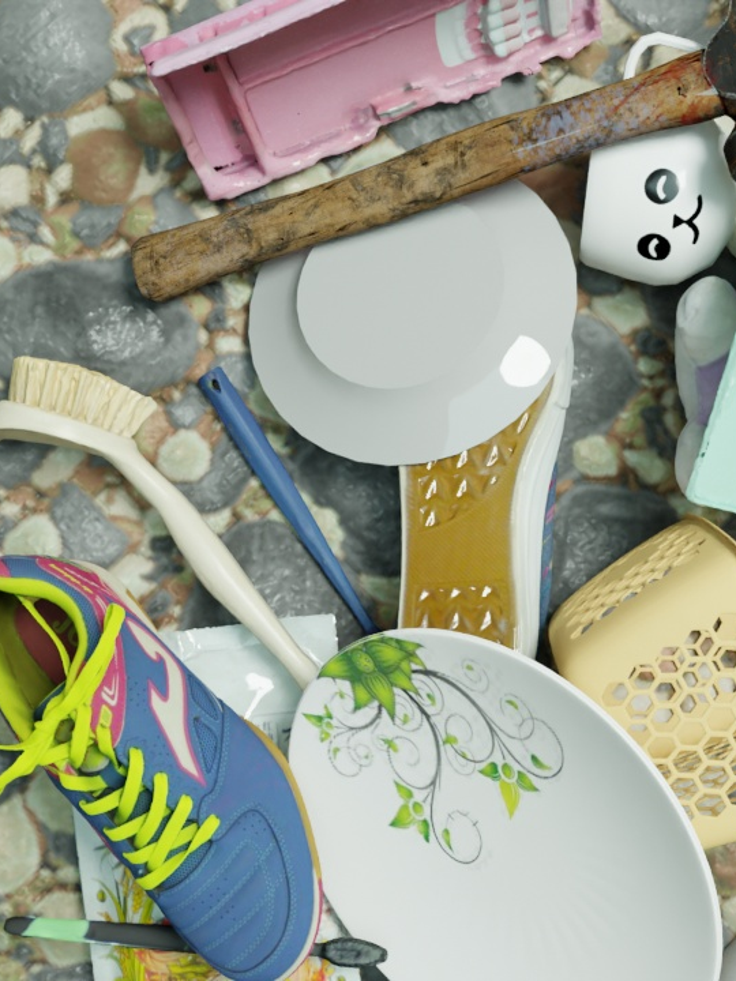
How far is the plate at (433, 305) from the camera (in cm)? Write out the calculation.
Edges: (260, 384), (576, 278)
True span across the view ~ 16.8 cm
Span in pixels = sqrt((576 - 260)**2 + (384 - 278)**2) = 333 px
Focal length ~ 1250 px
Distance = focal length * true span / span in pixels = 1250 * 16.8 / 333 = 63.1 cm
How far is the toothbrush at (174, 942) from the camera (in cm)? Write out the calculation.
Edges: (4, 928), (386, 954)
True span across the view ~ 18.7 cm
Span in pixels = sqrt((386 - 4)**2 + (954 - 928)**2) = 383 px
Distance = focal length * true span / span in pixels = 1250 * 18.7 / 383 = 61.0 cm
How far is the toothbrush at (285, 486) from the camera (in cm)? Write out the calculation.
Edges: (207, 371), (370, 634)
True span across the view ~ 16.3 cm
Span in pixels = sqrt((370 - 207)**2 + (634 - 371)**2) = 309 px
Distance = focal length * true span / span in pixels = 1250 * 16.3 / 309 = 65.9 cm
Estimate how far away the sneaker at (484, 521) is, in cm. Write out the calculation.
Edges: (568, 349), (531, 656)
True span across the view ~ 16.0 cm
Span in pixels = sqrt((568 - 531)**2 + (656 - 349)**2) = 309 px
Distance = focal length * true span / span in pixels = 1250 * 16.0 / 309 = 64.7 cm
